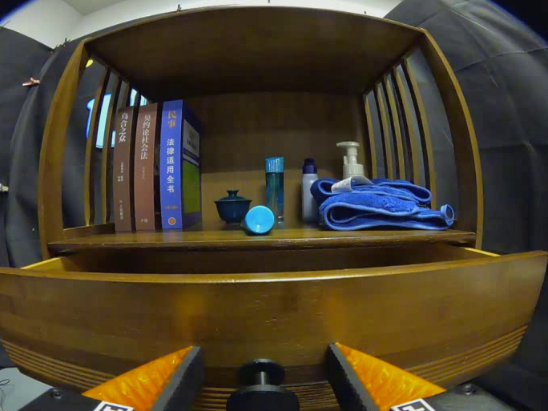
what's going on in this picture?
a gripper with orange fingers is in front of a wooden cabinet with a pulled-out drawer, and the shelf above holds books, bottles, a small lidded cup and a blue towel.
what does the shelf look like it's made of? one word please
wood
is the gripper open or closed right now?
it's open
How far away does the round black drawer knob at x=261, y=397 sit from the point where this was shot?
approximately 88 mm
